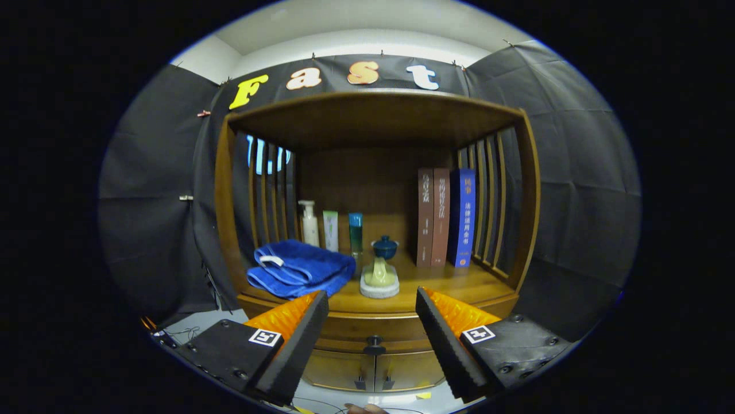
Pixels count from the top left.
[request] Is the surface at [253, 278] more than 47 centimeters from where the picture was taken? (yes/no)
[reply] No
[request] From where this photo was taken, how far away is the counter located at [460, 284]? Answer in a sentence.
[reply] The depth is 32.2 centimeters.
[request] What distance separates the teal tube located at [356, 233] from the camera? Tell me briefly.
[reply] 50.6 centimeters or so.
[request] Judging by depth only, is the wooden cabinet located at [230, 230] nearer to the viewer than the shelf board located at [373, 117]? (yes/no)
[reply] Yes
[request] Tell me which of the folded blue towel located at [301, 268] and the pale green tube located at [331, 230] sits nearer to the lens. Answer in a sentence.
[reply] The folded blue towel is closer to the camera.
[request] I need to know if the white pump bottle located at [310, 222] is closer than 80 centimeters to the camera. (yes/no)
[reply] Yes
